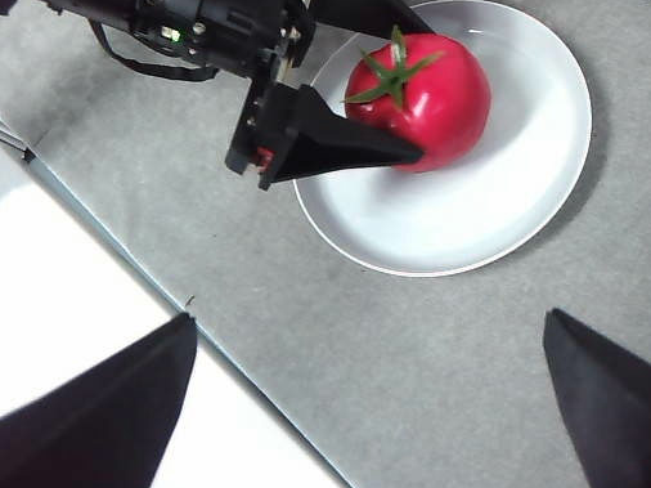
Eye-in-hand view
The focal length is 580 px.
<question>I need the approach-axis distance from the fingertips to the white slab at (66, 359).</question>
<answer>22.6 centimetres</answer>
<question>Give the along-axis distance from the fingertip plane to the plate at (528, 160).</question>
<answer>21.8 centimetres</answer>
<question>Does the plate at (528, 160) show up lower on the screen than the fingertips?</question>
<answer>No</answer>
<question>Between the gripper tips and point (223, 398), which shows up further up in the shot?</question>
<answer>The gripper tips</answer>
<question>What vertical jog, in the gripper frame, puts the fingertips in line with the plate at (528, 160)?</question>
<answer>Down 3.4 centimetres</answer>
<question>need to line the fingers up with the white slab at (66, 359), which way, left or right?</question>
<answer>Left</answer>
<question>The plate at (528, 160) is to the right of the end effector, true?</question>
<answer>Yes</answer>
